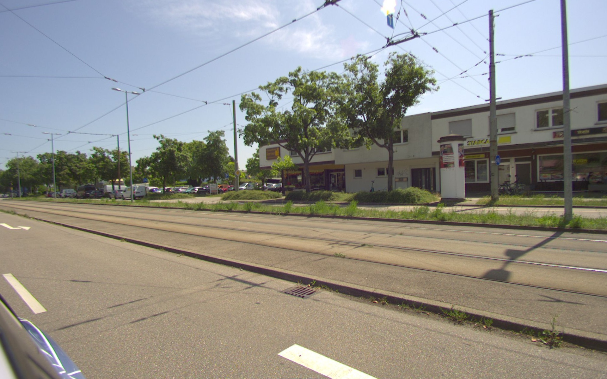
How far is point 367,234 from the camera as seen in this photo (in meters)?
8.80

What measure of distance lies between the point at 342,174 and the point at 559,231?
115 ft

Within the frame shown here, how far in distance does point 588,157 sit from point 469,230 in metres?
25.2

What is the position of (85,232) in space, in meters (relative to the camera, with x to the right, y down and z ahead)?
(-8.28, 1.66, 12.25)

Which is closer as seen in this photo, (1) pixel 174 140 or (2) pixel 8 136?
(2) pixel 8 136

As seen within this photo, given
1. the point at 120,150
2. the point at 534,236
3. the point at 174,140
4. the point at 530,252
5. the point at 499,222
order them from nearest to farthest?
the point at 530,252, the point at 534,236, the point at 499,222, the point at 174,140, the point at 120,150

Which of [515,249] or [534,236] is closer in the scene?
[515,249]

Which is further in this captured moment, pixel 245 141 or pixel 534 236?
pixel 245 141

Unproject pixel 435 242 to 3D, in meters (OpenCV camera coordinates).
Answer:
(3.19, 1.23, 7.38)

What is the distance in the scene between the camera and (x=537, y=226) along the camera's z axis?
8.50 meters

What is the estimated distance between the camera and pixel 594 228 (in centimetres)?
774

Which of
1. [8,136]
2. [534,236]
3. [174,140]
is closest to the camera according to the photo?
[534,236]

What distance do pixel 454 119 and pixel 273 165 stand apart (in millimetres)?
18167

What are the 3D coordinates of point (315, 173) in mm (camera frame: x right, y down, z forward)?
(1949, -1735, 38132)

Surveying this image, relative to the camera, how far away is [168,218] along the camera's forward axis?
15.7 meters

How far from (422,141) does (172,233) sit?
23216 mm

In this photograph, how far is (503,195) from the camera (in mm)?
21860

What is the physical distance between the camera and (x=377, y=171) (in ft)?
107

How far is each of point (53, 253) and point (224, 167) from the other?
41.7m

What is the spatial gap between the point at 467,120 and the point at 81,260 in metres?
26.8

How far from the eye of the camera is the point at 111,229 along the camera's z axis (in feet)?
40.2

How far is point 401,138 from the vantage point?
28905 mm

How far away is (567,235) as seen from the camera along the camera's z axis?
7.60 meters
